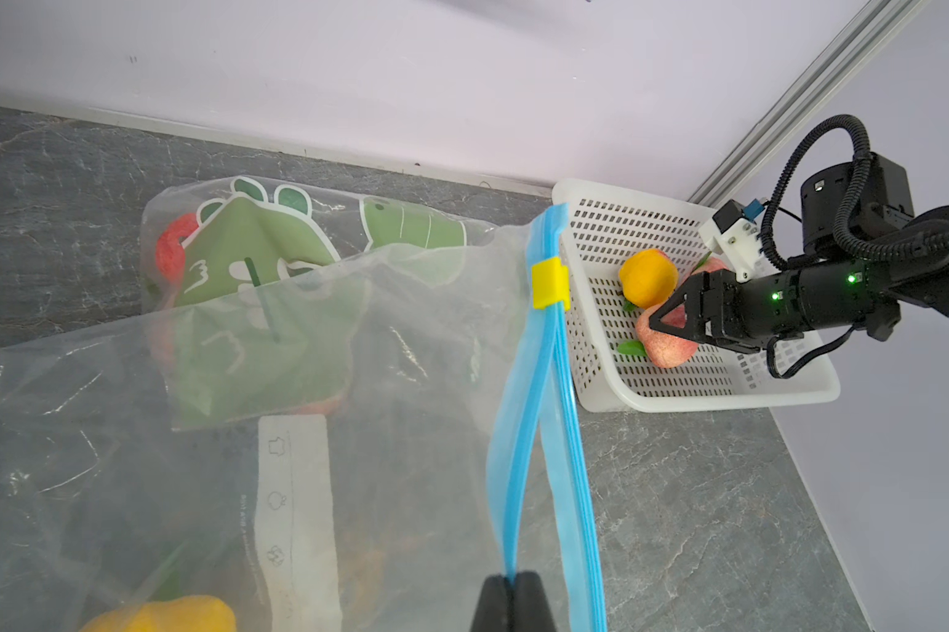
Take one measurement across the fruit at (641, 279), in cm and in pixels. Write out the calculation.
True size ≈ 6.7 cm
Edges: (623, 286), (676, 268)
Apparent size = √((676 − 623)² + (286 − 268)²) = 56 px
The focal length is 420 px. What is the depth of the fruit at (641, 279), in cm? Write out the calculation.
Depth = focal length × true size ÷ apparent size = 420 × 6.7 ÷ 56 = 50.2 cm
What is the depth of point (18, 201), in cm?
34.4
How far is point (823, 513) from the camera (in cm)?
58.4
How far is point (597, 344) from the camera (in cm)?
37.2
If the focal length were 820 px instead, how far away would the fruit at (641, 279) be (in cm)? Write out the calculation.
Depth = focal length × true size ÷ apparent size = 820 × 6.7 ÷ 56 = 98.1 cm
